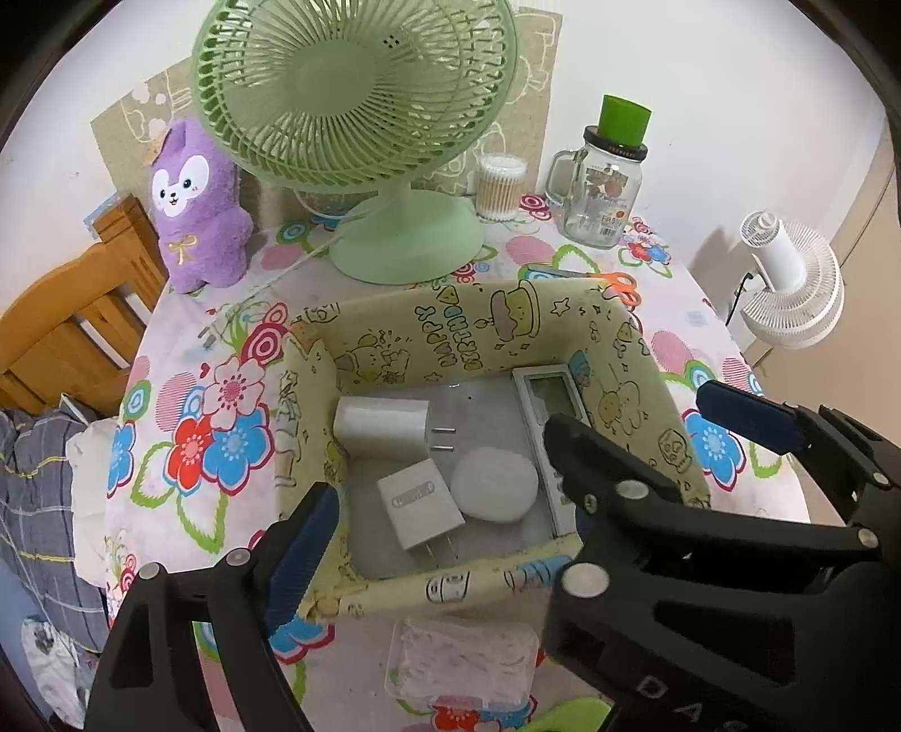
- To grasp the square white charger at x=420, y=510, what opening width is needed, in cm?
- 3.9 centimeters
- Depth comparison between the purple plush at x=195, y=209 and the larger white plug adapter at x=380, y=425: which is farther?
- The purple plush
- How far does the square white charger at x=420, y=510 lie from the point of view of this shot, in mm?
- 191 millimeters
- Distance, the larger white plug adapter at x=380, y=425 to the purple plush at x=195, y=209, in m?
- 0.321 meters
